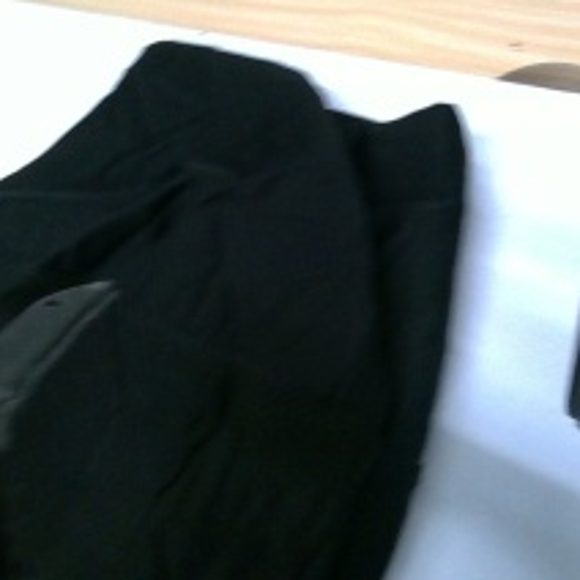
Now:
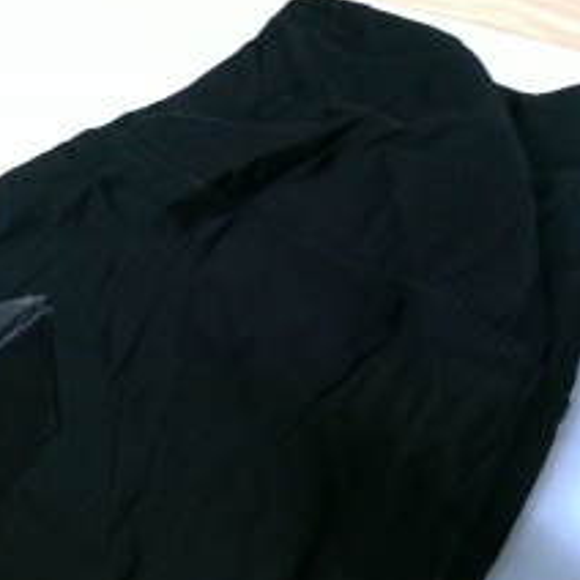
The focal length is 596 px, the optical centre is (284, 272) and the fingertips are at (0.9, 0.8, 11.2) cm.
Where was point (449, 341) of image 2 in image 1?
[276, 424]
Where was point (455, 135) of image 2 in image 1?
[292, 182]
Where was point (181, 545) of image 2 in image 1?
out of view
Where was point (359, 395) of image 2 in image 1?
[191, 493]
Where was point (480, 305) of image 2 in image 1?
[306, 377]
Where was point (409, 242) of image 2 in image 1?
[240, 311]
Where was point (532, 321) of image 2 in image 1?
[366, 387]
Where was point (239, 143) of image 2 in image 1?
[74, 218]
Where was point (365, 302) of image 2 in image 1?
[198, 383]
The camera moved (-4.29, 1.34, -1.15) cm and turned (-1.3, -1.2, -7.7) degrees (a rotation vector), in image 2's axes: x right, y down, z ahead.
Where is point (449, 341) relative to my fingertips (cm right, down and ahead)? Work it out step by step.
Same point in image 1: (276, 424)
Lens distortion: small
Without the rotation = (276, 424) rotated by (1.3, 1.2, 7.7) degrees = (269, 408)
Shift in x = 269 − 449 = -180 px
Pixels from centre = 269 − 284 = -15 px
Depth = (focal length × move right − pixels from centre × move ahead) ÷ shift = (596 × (-4.29) − (-15) × (-1.15)) ÷ (-180) = (-2556.84 − 17.25) ÷ (-180) = -2574.09 ÷ (-180) = 14.3 cm
Right of the camera = (x − centre x) × depth ÷ focal length = (449 − 284) × 14.3 ÷ 596 = 4.0 cm
Down from the camera = (y − centre y) × depth ÷ focal length = (341 − 272) × 14.3 ÷ 596 = 1.7 cm
From the fingertips = (right, down, depth) − fingertips = (4.0, 1.7, 14.3) − (0.9, 0.8, 11.2) = (3.1, 0.9, 3.1) cm
Between the fingers? no
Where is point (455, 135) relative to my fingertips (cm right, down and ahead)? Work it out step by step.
Same point in image 1: (292, 182)
Lens distortion: small
Without the rotation = (292, 182) rotated by (1.3, 1.2, 7.7) degrees = (317, 171)
Shift in x = 317 − 455 = -138 px
Pixels from centre = 317 − 284 = 33 px
Depth = (focal length × move right − pixels from centre × move ahead) ÷ shift = (596 × (-4.29) − 33 × (-1.15)) ÷ (-138) = (-2556.84 − (-37.95)) ÷ (-138) = -2518.89 ÷ (-138) = 18.3 cm
Right of the camera = (x − centre x) × depth ÷ focal length = (455 − 284) × 18.3 ÷ 596 = 5.3 cm
Down from the camera = (y − centre y) × depth ÷ focal length = (135 − 272) × 18.3 ÷ 596 = -4.2 cm
From the fingertips = (right, down, depth) − fingertips = (5.3, -4.2, 18.3) − (0.9, 0.8, 11.2) = (4.4, -5.0, 7.1) cm
Between the fingers? no
